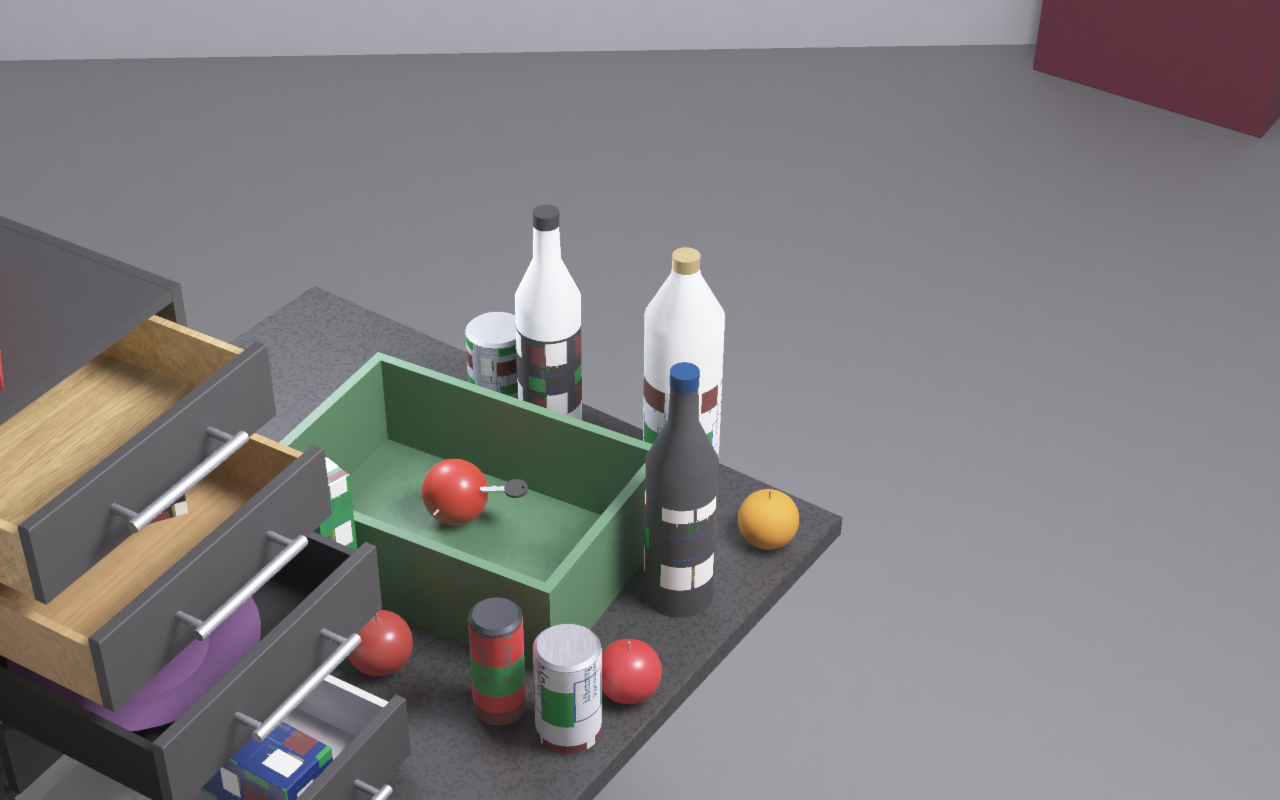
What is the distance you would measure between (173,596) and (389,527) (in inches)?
17.45

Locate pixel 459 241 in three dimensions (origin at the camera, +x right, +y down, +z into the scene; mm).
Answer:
(-394, -346, 4214)

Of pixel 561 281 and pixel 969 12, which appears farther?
pixel 969 12

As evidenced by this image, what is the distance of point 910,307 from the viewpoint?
402.9 cm

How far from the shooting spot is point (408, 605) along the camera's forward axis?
6.716 feet

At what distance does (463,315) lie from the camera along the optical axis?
399.0 centimetres

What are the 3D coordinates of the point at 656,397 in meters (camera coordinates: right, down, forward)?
(0.018, -0.003, 2.145)

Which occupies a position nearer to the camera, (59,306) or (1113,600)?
(59,306)

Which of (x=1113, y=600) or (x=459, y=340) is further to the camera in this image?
(x=459, y=340)

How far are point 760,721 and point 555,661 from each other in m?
1.305

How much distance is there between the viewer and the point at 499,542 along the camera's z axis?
7.091 feet

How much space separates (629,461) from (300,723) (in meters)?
0.462

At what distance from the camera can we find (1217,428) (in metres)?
3.713

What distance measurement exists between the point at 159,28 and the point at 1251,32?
8.676 feet

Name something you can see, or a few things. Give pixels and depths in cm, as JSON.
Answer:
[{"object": "key", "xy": [509, 488], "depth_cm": 214.5}]

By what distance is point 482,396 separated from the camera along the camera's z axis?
218.7 cm

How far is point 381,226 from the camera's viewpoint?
4.260m

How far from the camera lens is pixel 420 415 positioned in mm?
2255
